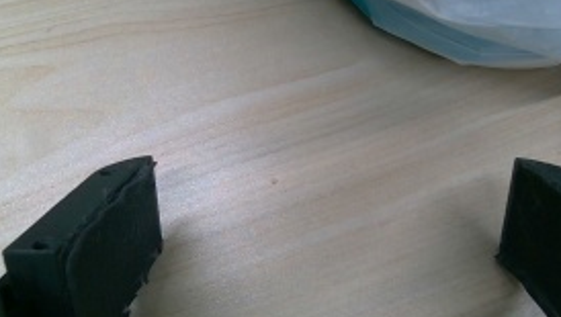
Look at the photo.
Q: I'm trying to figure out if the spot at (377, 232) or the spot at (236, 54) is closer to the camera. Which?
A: The spot at (377, 232).
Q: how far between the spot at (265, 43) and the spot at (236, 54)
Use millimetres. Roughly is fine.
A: 12 mm.
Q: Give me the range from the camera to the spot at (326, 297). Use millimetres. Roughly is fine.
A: 131 mm.
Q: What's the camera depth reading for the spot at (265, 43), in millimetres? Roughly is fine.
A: 170 mm.
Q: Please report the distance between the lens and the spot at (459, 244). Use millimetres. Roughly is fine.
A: 138 mm.
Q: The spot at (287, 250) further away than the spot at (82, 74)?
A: Nope.
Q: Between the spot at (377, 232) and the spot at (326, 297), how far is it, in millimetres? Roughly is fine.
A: 26 mm.
